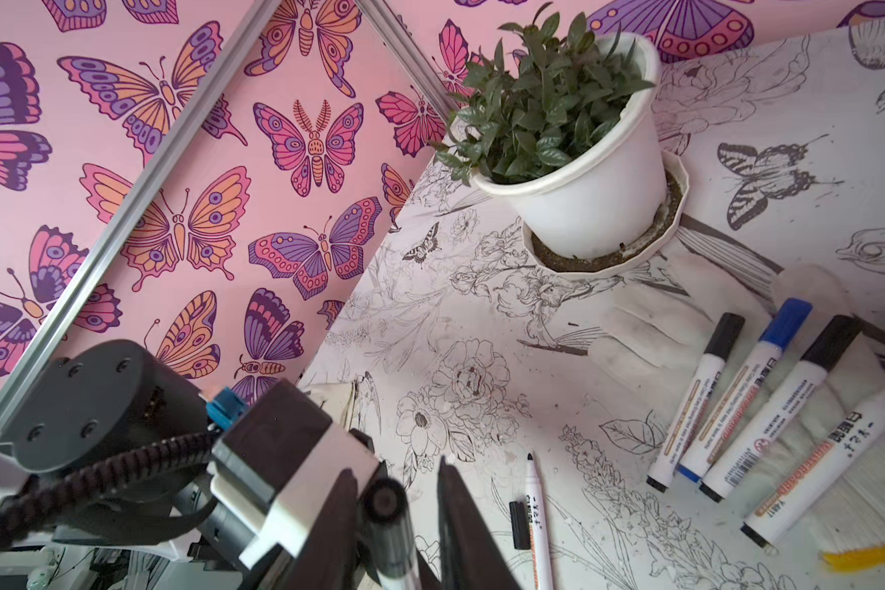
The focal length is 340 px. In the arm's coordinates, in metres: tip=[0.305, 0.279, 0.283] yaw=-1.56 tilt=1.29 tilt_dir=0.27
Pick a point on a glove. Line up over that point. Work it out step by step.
Glove: at (658, 330)
Where the gripper would land: (651, 573)
Gap right in the picture ≈ 0.078 m
Gap up in the picture ≈ 0.154 m
Picture right, in the arm's axes = (cos(yaw), sin(yaw)) = (cos(-1.56), sin(-1.56)) = (0.011, -1.000)
Picture up, in the arm's axes = (-sin(yaw), cos(yaw)) = (1.000, 0.011)
Move = gap right × picture right + gap up × picture up = 0.078 × (0.011, -1.000) + 0.154 × (1.000, 0.011) = (0.155, -0.076) m
Goal = tip + move = (0.305, 0.279) + (0.155, -0.076) = (0.460, 0.203) m
Length of the move = √(0.155² + (-0.076)²) = 0.173 m
Lined up already (within 0.02 m)? 0.173 ≥ 0.02, so no
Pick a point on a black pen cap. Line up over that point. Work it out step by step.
Black pen cap: at (729, 326)
Where the gripper would land: (651, 573)
Gap right in the picture ≈ 0.117 m
Gap up in the picture ≈ 0.132 m
Picture right, in the arm's axes = (cos(yaw), sin(yaw)) = (cos(-1.56), sin(-1.56)) = (0.011, -1.000)
Picture up, in the arm's axes = (-sin(yaw), cos(yaw)) = (1.000, 0.011)
Move = gap right × picture right + gap up × picture up = 0.117 × (0.011, -1.000) + 0.132 × (1.000, 0.011) = (0.133, -0.116) m
Goal = tip + move = (0.305, 0.279) + (0.133, -0.116) = (0.438, 0.163) m
Length of the move = √(0.133² + (-0.116)²) = 0.176 m
Lined up already (within 0.02 m)? 0.176 ≥ 0.02, so no
